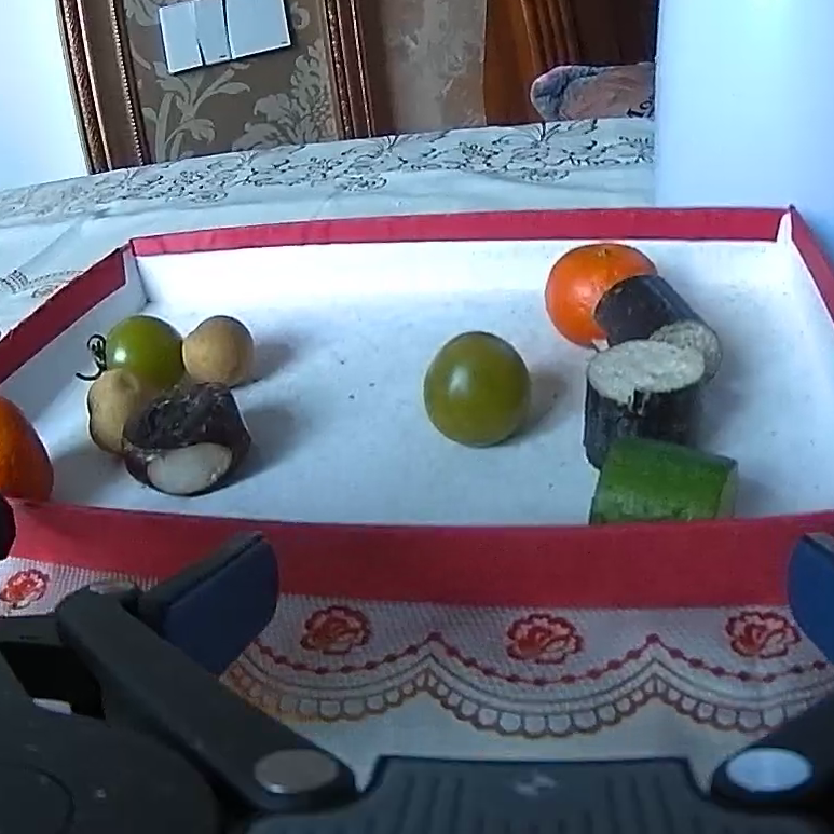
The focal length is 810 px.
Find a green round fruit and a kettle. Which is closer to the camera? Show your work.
Green round fruit: pixel (475, 380), depth ≈ 24.3 cm
Kettle: pixel (810, 87), depth ≈ 33.4 cm
Comparison: 24.3 < 33.4
Closer to the camera: green round fruit
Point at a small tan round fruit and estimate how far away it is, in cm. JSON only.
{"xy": [217, 351], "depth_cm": 28.8}
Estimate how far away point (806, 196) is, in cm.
35.2
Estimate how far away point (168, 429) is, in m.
0.24
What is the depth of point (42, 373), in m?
0.30
